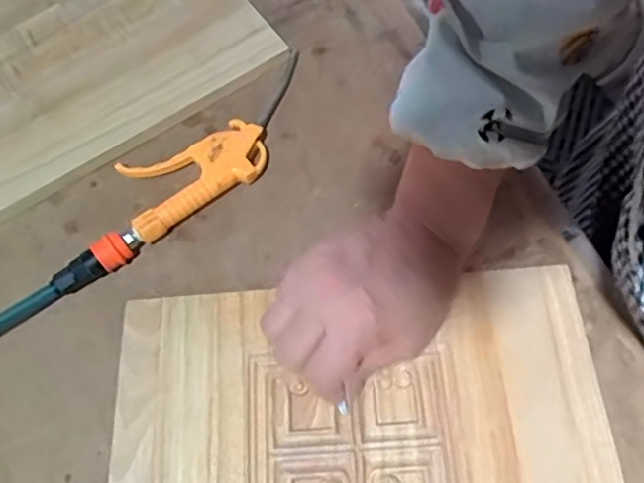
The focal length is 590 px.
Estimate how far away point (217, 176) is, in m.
0.479
